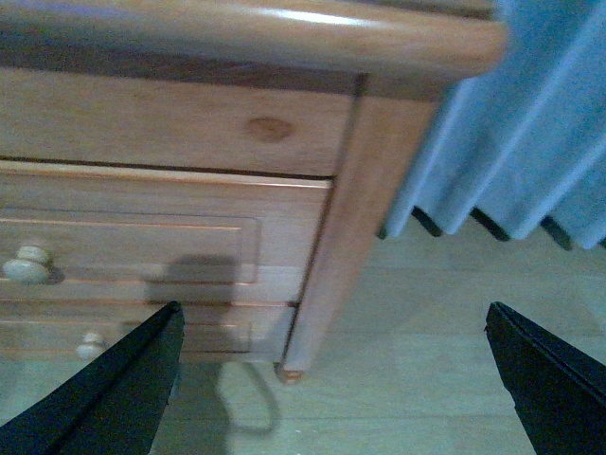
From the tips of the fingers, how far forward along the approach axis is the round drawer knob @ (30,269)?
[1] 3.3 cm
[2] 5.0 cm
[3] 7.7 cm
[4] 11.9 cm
[4] 11.9 cm
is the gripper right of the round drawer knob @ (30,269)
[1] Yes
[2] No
[1] Yes
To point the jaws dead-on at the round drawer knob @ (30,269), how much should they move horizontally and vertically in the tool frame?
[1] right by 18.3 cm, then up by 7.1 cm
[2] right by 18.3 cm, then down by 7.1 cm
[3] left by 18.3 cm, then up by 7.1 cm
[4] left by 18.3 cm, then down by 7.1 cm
[4] left by 18.3 cm, then down by 7.1 cm
